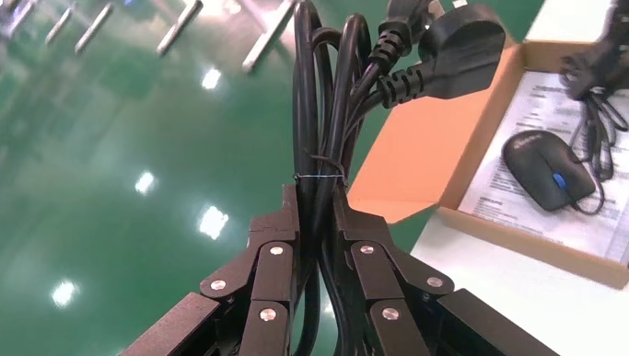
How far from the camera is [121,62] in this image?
2.858 metres

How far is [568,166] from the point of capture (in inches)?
17.52

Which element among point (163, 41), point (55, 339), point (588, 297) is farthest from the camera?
point (163, 41)

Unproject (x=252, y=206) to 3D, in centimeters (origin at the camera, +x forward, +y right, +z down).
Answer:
(180.1, -28.1, 13.0)

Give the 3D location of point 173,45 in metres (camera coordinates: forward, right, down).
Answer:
(2.657, -0.945, -0.887)

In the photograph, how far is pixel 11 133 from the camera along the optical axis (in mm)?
3063

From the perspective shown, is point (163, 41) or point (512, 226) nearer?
point (512, 226)

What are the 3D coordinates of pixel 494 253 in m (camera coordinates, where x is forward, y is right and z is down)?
(0.468, 0.205, 0.087)

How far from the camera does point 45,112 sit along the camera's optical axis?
117.38 inches

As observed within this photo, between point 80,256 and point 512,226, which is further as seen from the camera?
point 80,256

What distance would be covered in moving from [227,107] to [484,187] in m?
1.840

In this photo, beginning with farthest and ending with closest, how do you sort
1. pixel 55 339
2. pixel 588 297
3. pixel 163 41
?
pixel 163 41 > pixel 55 339 > pixel 588 297

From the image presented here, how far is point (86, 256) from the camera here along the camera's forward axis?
2.099 meters

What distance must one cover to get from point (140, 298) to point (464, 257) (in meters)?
1.744

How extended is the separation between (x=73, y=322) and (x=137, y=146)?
102.9cm

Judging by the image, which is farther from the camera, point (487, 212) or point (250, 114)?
point (250, 114)

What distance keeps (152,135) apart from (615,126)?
2280 mm

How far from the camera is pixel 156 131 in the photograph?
91.96 inches

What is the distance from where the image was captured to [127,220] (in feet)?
6.869

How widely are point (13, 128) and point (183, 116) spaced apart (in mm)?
1874

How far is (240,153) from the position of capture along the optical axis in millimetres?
1975

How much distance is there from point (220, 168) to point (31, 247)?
4.554 ft

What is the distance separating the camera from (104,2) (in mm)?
3410
